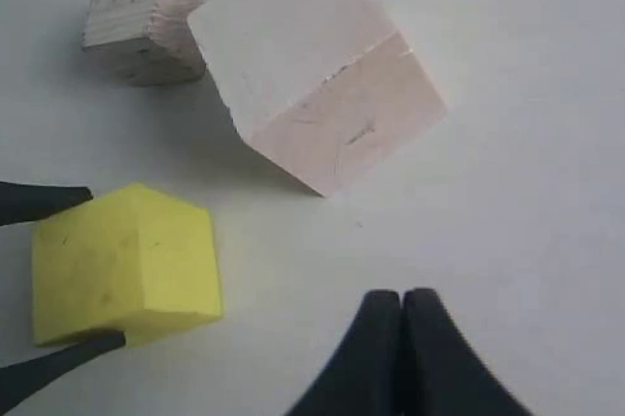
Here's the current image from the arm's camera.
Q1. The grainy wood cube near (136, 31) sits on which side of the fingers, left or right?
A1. Left!

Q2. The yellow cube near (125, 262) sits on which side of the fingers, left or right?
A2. Left!

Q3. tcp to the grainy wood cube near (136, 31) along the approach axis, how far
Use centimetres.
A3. It's 23.1 centimetres.

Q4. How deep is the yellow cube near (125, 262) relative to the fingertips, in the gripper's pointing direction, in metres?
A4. Around 0.137 metres to go.

